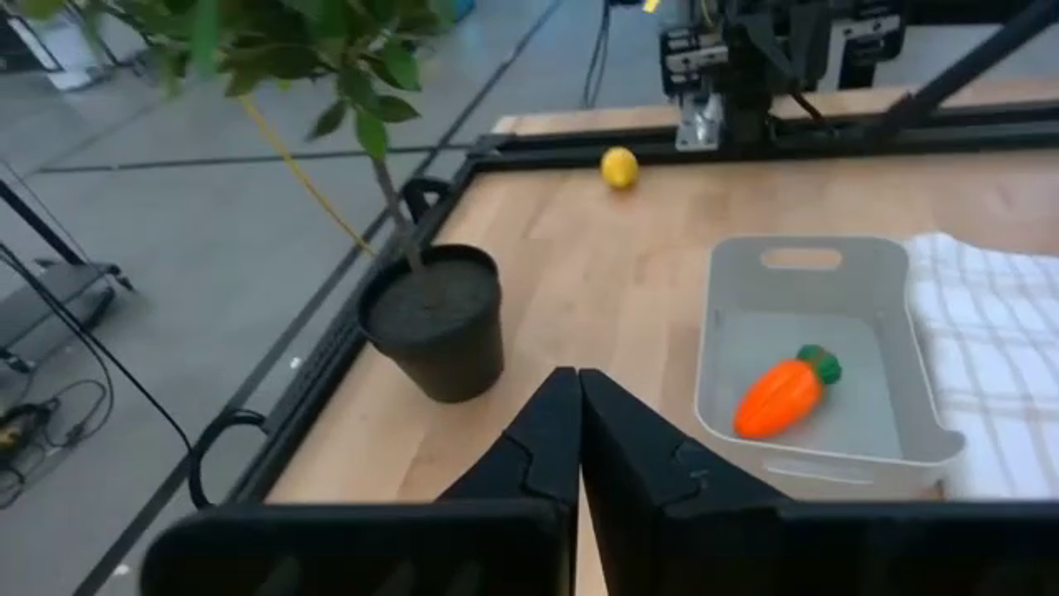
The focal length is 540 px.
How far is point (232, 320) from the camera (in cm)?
210.8
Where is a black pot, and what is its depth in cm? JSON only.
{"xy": [442, 341], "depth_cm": 39.6}
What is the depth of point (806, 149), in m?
0.627
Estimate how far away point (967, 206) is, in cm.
51.9
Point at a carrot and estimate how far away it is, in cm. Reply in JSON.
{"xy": [785, 394], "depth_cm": 36.9}
